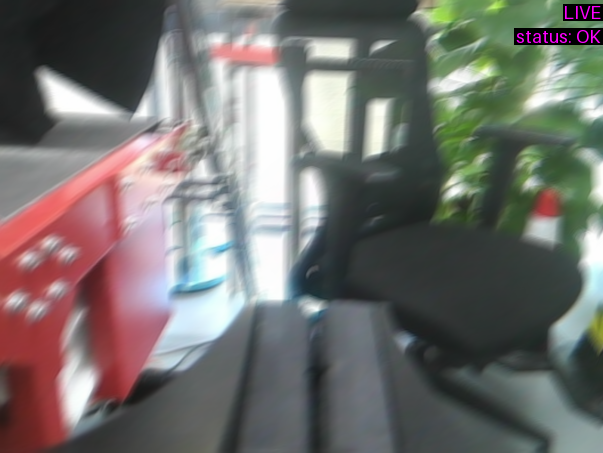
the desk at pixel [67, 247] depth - 56.1 cm
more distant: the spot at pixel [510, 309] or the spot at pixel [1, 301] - The spot at pixel [510, 309]
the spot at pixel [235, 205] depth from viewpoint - 130.0 cm
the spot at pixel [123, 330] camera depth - 80.3 cm
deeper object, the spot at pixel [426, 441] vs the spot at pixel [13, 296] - The spot at pixel [13, 296]
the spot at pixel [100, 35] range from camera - 89.3 cm
